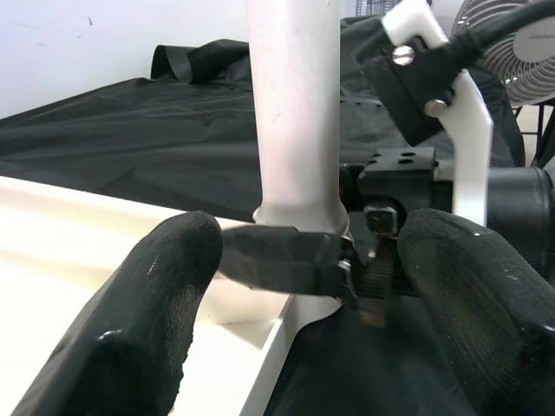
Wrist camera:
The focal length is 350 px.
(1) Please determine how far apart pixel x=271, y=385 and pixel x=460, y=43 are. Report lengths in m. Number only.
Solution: 0.147
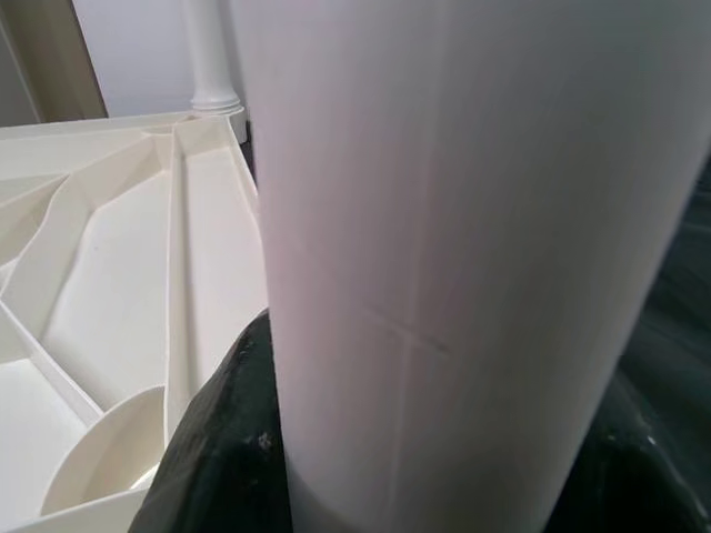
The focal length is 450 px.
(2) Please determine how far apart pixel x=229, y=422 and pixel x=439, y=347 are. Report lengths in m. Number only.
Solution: 0.029
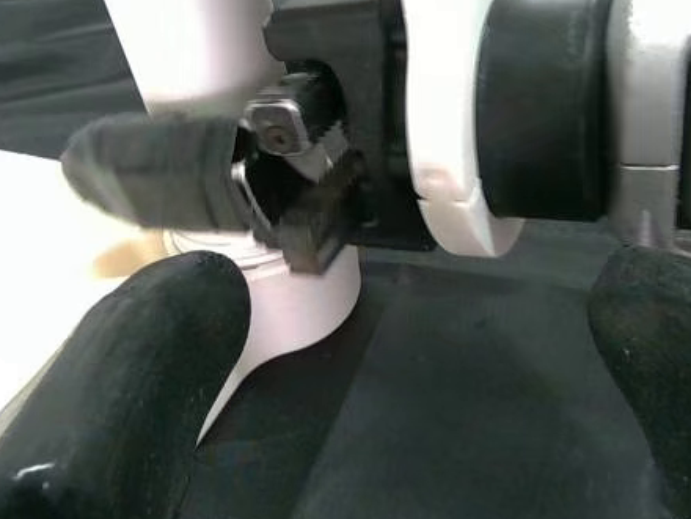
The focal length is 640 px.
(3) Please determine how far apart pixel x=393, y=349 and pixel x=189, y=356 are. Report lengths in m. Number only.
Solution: 0.116
